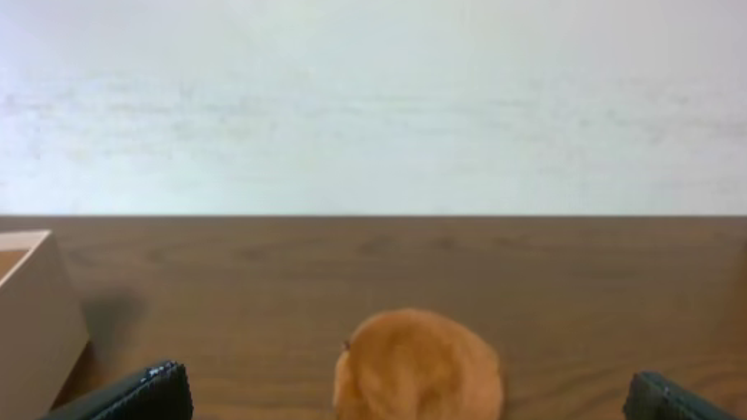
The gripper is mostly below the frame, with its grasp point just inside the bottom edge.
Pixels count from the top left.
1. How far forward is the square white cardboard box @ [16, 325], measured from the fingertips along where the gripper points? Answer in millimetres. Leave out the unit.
167
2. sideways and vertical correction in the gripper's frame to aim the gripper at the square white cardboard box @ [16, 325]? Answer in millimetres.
left 246, then down 104
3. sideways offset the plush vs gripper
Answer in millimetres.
right 8
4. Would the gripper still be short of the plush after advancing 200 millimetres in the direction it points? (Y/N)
N
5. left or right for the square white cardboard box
left
